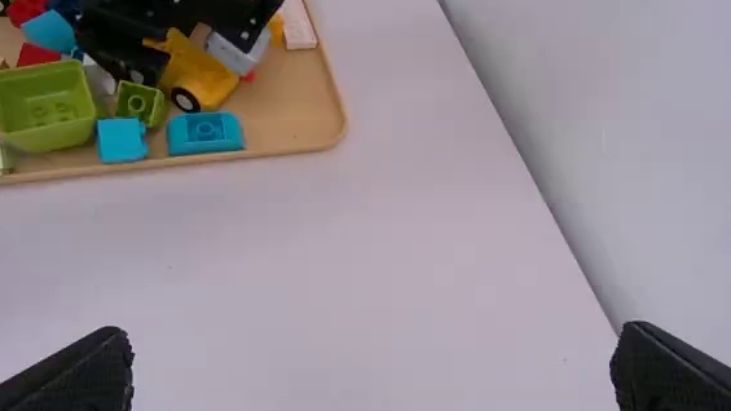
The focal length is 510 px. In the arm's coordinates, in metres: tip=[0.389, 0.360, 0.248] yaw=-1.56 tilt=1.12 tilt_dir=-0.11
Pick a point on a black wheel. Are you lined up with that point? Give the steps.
Black wheel: at (185, 100)
Where the gripper would land if it went straight down: below the picture
Error right in the picture ≈ -0.109 m
Error up in the picture ≈ 0.289 m
Picture right, in the arm's axes = (cos(yaw), sin(yaw)) = (cos(-1.56), sin(-1.56)) = (0.011, -1.000)
Picture up, in the arm's axes = (-sin(yaw), cos(yaw)) = (1.000, 0.011)
Move = error right × picture right + error up × picture up = -0.109 × (0.011, -1.000) + 0.289 × (1.000, 0.011) = (0.288, 0.112) m
Goal = tip + move = (0.389, 0.360) + (0.288, 0.112) = (0.677, 0.472) m
Distance to move = √(0.288² + 0.112²) = 0.309 m
Lined up (within 0.02 m)? 0.309 ≥ 0.02, so no
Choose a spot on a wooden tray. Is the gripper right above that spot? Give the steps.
Wooden tray: at (305, 109)
Where the gripper would land if it went straight down: below the picture
Error right in the picture ≈ -0.003 m
Error up in the picture ≈ 0.316 m
Picture right, in the arm's axes = (cos(yaw), sin(yaw)) = (cos(-1.56), sin(-1.56)) = (0.011, -1.000)
Picture up, in the arm's axes = (-sin(yaw), cos(yaw)) = (1.000, 0.011)
Move = error right × picture right + error up × picture up = -0.003 × (0.011, -1.000) + 0.316 × (1.000, 0.011) = (0.316, 0.006) m
Goal = tip + move = (0.389, 0.360) + (0.316, 0.006) = (0.705, 0.366) m
Distance to move = √(0.316² + 0.006²) = 0.316 m
Lined up (within 0.02 m)? 0.316 ≥ 0.02, so no
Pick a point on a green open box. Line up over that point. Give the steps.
Green open box: at (44, 106)
Where the gripper would land if it went straight down: below the picture
Error right in the picture ≈ -0.213 m
Error up in the picture ≈ 0.256 m
Picture right, in the arm's axes = (cos(yaw), sin(yaw)) = (cos(-1.56), sin(-1.56)) = (0.011, -1.000)
Picture up, in the arm's axes = (-sin(yaw), cos(yaw)) = (1.000, 0.011)
Move = error right × picture right + error up × picture up = -0.213 × (0.011, -1.000) + 0.256 × (1.000, 0.011) = (0.254, 0.216) m
Goal = tip + move = (0.389, 0.360) + (0.254, 0.216) = (0.643, 0.576) m
Distance to move = √(0.254² + 0.216²) = 0.333 m
Lined up before moving (within 0.02 m)? 0.333 ≥ 0.02, so no
